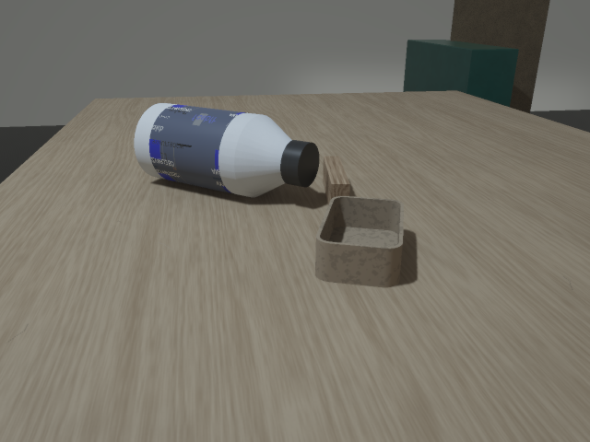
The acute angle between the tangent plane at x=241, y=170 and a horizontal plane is 84 degrees.
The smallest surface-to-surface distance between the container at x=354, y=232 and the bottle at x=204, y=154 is 3.6 cm.
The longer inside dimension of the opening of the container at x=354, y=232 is 6.5 cm.
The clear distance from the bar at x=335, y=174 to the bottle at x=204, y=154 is 0.7 cm.
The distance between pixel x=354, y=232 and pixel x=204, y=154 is 11.6 cm.
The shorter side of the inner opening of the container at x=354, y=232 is 3.8 cm.
